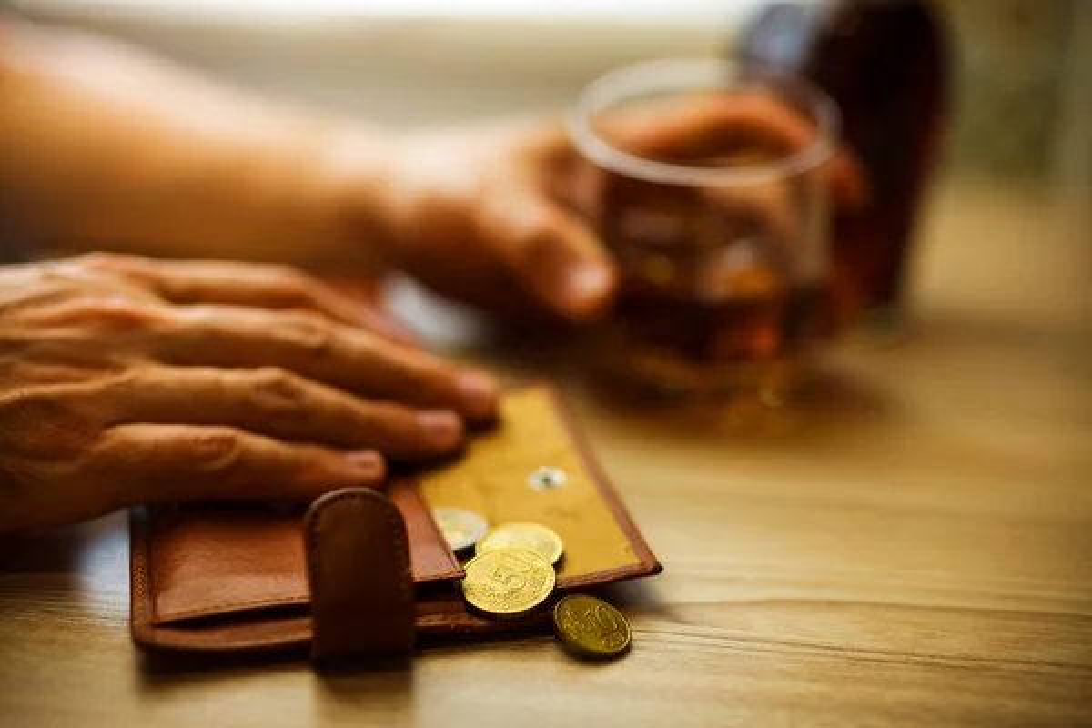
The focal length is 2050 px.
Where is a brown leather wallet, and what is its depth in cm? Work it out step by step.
Position in the image: (375, 550)
Edge pixels: (131, 608), (616, 495)
Apparent span = √((616 − 131)² + (608 − 495)²) = 498 px
Actual span ≈ 12.6 cm
Distance from the camera = focal length × actual span ÷ apparent span = 2050 × 12.6 ÷ 498 = 51.9 cm
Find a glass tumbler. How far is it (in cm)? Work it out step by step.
Position in the image: (708, 224)
Edge pixels: (694, 60), (727, 395)
Apparent span = √((727 − 694)² + (395 − 60)²) = 337 px
Actual span ≈ 10.5 cm
Distance from the camera = focal length × actual span ÷ apparent span = 2050 × 10.5 ÷ 337 = 63.9 cm
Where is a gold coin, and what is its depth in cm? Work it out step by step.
Position in the image: (508, 581)
Edge pixels: (463, 585), (556, 577)
Apparent span = √((556 − 463)² + (585 − 577)²) = 93 px
Actual span ≈ 2.4 cm
Distance from the camera = focal length × actual span ÷ apparent span = 2050 × 2.4 ÷ 93 = 52.9 cm
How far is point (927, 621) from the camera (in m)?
0.53
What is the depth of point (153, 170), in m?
0.69
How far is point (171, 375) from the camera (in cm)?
54.8
